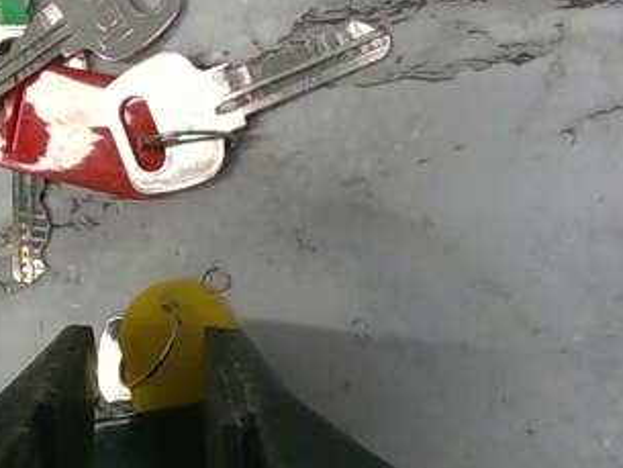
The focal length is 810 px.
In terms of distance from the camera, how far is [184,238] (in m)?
0.154

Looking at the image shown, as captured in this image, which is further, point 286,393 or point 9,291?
point 9,291

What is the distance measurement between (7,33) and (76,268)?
4.9 centimetres

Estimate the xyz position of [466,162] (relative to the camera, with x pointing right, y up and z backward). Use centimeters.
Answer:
(2.6, 1.2, -14.1)

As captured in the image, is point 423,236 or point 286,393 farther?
point 423,236

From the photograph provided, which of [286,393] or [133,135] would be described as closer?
[286,393]

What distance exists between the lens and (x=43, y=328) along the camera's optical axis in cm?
16.3

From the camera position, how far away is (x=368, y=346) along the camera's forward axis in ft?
0.488

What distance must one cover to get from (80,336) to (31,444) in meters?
0.047

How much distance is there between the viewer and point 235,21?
0.147 meters

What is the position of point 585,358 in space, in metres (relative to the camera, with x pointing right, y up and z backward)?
(0.045, -0.021, -0.141)

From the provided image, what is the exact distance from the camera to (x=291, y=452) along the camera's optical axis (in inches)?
3.43

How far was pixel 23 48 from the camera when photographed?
5.87 inches

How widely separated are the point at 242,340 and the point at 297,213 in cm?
2.7

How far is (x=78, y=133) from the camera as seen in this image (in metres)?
0.150

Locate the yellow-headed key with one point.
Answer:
(186, 328)

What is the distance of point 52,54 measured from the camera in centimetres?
14.9

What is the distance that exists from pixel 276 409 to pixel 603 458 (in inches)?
2.71
